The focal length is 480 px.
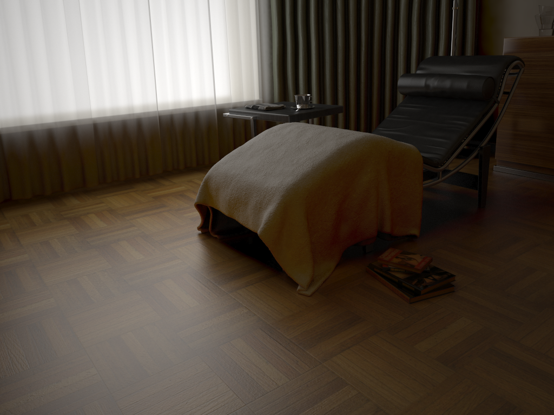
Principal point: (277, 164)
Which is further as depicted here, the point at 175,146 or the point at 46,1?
the point at 175,146

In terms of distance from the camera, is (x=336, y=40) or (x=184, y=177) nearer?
(x=184, y=177)

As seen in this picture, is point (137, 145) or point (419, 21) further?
point (419, 21)

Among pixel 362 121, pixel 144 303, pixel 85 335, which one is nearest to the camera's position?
pixel 85 335

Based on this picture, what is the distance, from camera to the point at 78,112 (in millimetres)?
3014

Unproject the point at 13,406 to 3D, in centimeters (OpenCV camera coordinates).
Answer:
(-68, 63, 124)

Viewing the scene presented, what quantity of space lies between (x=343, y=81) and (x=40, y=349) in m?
2.83

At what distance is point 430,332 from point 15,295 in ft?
4.95

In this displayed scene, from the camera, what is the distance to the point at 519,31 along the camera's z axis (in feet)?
11.3

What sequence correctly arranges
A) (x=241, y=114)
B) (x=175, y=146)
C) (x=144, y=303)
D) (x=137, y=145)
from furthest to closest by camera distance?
1. (x=175, y=146)
2. (x=137, y=145)
3. (x=241, y=114)
4. (x=144, y=303)

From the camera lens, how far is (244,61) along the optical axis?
12.2 ft

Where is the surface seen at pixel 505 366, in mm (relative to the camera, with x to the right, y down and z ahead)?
(636, 561, 1329)

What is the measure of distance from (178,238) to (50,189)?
1.17 metres

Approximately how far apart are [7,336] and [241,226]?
1.09m

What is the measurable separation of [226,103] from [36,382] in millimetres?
2585

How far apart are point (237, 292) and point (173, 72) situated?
6.60 ft

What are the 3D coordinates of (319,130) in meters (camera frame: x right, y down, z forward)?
(0.19, -0.16, 2.17)

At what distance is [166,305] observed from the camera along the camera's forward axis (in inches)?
67.3

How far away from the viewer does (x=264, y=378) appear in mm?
1313

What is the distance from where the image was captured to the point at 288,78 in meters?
3.80

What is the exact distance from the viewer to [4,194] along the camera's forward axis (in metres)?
2.89

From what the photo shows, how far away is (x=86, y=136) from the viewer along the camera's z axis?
306 centimetres

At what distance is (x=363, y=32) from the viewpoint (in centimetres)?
363
